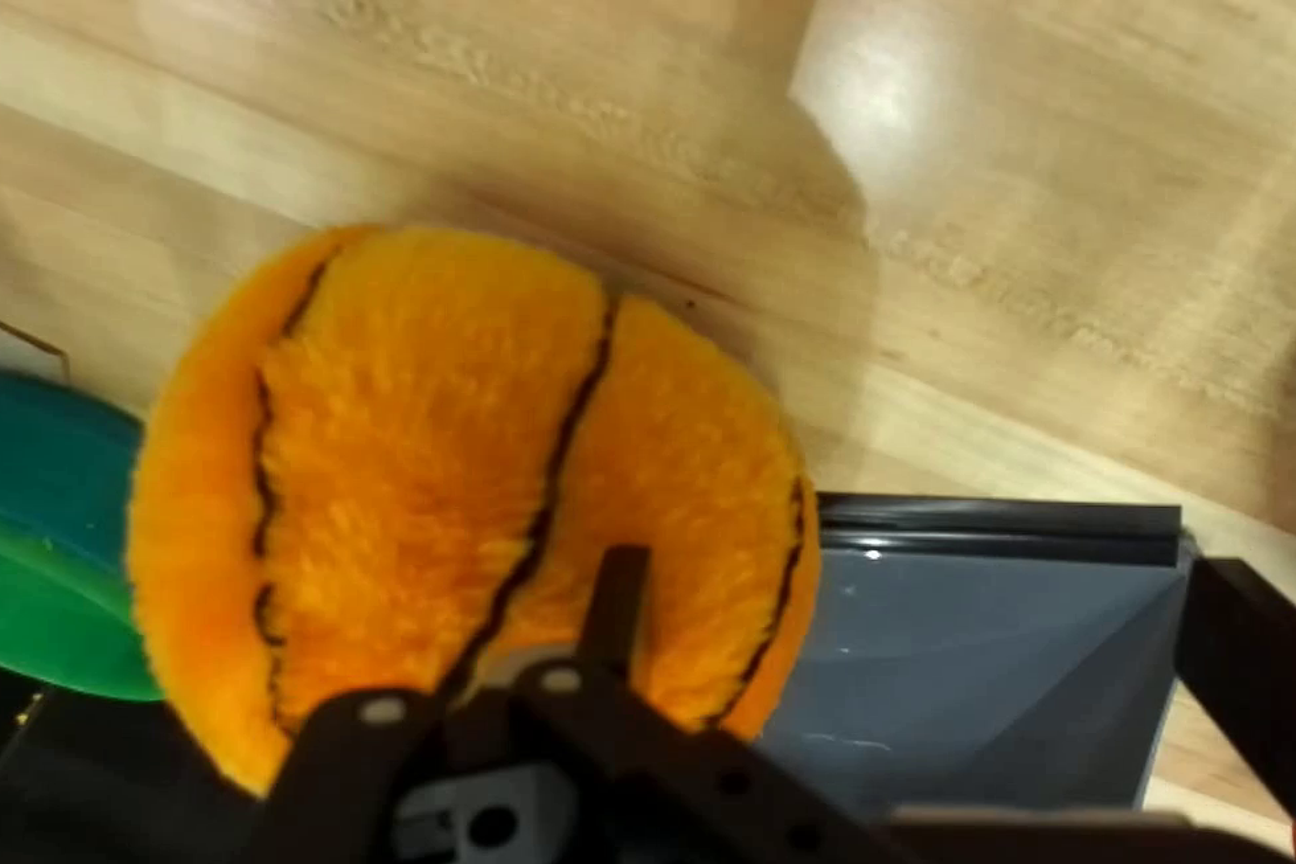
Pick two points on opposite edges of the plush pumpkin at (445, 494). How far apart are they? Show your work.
Physical size ≈ 11.8 cm
Edge pixels: (128, 529), (801, 455)
Size in the image = √((801 - 128)² + (529 - 455)²) = 677 px
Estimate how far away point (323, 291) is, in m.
0.16
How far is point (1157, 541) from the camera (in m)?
0.23
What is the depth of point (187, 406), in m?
0.16
